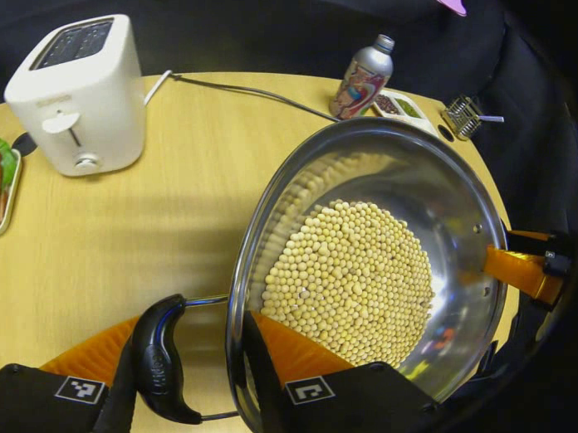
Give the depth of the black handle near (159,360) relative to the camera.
0.092 metres.
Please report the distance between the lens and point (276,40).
0.419 metres.
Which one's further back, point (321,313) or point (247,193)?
Point (247,193).
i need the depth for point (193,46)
0.367 metres.
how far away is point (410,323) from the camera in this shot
0.215 metres.
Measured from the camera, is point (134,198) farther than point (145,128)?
No.
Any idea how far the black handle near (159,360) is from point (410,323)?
0.216 metres.
